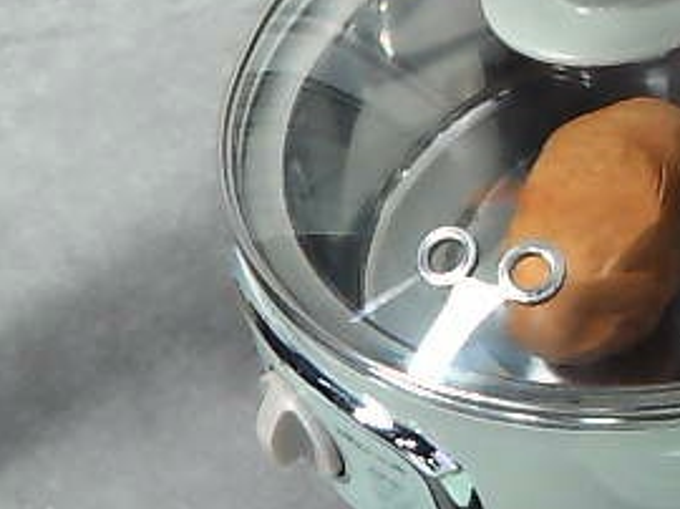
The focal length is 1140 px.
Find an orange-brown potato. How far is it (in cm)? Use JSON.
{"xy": [615, 190], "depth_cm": 33.9}
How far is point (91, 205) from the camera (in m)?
0.567
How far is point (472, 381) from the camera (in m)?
0.283
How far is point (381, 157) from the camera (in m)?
0.425
